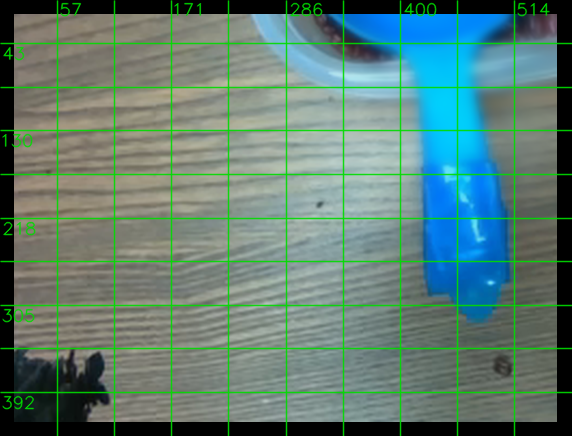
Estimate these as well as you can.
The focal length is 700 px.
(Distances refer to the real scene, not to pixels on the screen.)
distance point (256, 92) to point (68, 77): 3.3 inches
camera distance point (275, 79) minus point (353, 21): 2.7 inches
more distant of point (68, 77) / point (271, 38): point (68, 77)
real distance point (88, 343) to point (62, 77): 4.6 inches
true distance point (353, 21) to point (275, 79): 3.0 inches
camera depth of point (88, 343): 13.3 inches
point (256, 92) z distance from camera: 12.1 inches
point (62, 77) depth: 12.9 inches
